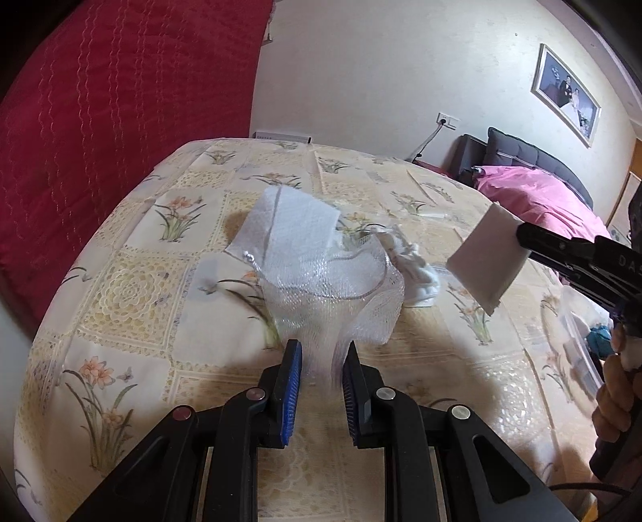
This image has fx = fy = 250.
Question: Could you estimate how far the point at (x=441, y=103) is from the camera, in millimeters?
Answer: 1267

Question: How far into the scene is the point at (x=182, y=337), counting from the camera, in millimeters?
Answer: 139

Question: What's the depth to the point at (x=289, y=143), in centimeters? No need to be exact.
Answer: 45

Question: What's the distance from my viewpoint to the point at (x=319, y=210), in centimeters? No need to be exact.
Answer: 21

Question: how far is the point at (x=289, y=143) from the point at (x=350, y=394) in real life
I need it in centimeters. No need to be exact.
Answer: 50

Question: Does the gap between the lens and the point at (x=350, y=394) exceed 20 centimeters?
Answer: no

